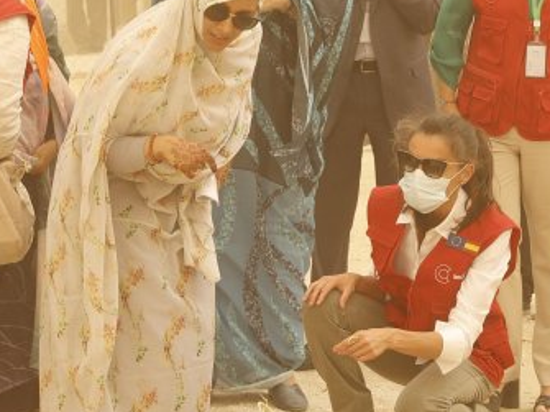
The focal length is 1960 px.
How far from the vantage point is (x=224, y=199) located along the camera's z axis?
21.4 ft

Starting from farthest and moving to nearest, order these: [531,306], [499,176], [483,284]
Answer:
[531,306] → [499,176] → [483,284]

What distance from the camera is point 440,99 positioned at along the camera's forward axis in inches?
256

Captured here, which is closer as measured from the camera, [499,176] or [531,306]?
[499,176]

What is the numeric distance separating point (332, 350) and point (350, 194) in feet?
5.74

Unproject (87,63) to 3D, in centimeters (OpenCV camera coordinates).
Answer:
(-149, -113, 1558)

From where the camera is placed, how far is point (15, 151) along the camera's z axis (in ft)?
19.2

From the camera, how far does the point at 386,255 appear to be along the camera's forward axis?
545cm

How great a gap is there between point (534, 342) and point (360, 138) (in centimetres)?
108

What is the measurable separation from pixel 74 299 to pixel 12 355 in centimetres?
107

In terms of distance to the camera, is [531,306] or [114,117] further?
[531,306]

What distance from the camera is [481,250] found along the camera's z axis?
5.34 metres

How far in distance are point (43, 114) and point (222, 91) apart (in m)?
0.86

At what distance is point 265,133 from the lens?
6.50 metres

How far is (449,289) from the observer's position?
17.4ft

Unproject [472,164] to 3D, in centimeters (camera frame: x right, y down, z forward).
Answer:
(54, -11, 533)

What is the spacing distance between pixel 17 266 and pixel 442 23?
158 centimetres

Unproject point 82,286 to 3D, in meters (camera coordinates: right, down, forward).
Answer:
(-0.52, 0.22, 5.35)

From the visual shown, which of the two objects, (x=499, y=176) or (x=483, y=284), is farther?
(x=499, y=176)

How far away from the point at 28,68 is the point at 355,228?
439cm

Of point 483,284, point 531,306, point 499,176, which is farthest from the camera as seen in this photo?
point 531,306

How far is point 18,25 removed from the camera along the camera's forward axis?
544 centimetres

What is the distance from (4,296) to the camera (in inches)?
250
